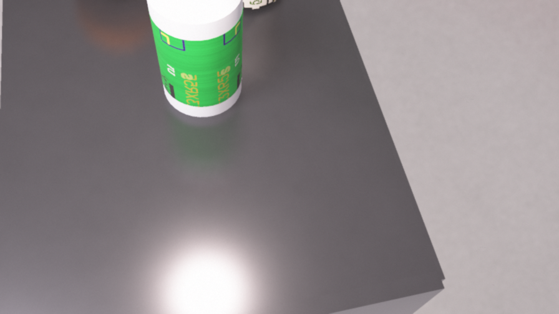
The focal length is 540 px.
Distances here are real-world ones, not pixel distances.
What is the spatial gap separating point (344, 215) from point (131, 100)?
0.205 metres

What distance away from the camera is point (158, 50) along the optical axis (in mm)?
405

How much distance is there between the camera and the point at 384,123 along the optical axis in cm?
46.6

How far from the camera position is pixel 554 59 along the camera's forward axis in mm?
1321

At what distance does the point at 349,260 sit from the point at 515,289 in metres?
0.762

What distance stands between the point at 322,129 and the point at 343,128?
1.8 cm

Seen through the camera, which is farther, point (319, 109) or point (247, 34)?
point (247, 34)

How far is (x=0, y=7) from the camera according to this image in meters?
1.274

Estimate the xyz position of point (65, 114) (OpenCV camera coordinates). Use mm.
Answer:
(-178, -36, 447)

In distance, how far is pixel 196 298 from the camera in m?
0.381

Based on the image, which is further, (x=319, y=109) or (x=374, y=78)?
(x=374, y=78)

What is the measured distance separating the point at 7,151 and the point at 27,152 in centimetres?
1.5

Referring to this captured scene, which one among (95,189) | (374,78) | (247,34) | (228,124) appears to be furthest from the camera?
(374,78)

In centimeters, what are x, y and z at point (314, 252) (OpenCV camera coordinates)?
(2.7, 7.2, 40.4)

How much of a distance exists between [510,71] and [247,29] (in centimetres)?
98.3

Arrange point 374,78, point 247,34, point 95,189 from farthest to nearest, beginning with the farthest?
point 374,78 > point 247,34 > point 95,189

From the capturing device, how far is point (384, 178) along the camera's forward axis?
439mm

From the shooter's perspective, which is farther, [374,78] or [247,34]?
[374,78]

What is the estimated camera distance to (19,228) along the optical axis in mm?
396

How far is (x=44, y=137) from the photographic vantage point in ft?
1.427

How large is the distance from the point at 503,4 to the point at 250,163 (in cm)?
121.4

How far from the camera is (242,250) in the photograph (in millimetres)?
400

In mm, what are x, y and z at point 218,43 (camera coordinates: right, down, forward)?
(-44, -81, 381)
